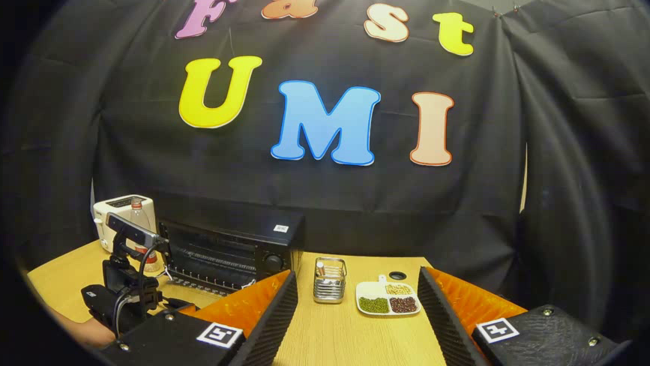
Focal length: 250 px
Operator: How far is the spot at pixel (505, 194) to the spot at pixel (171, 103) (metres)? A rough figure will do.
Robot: around 1.42 m
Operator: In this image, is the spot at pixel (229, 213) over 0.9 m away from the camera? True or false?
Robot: false
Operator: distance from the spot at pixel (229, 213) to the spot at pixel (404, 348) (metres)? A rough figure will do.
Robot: around 0.54 m
